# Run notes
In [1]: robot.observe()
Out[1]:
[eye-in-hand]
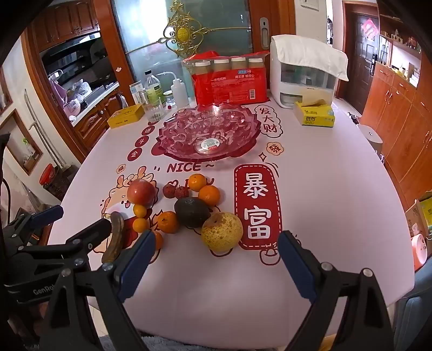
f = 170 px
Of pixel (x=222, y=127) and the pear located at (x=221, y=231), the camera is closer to the pear located at (x=221, y=231).
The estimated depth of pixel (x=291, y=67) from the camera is 0.42 m.
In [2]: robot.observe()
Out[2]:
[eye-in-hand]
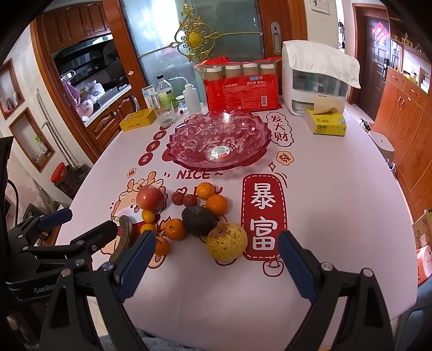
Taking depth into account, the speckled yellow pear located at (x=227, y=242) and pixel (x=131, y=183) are 0.36 m apart.
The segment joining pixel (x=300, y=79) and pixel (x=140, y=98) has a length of 0.77 m.
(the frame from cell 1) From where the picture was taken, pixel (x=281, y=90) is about 0.49 m away.
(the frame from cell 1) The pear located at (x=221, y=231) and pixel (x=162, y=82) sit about 0.73 m from each other.
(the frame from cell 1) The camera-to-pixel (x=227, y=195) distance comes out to 0.36 m.
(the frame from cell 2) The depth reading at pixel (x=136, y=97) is 0.73 m.
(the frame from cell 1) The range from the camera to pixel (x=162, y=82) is 0.64 m.
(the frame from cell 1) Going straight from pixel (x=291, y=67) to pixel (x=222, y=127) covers 0.34 m.
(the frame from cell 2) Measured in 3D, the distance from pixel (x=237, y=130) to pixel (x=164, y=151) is 0.25 m.
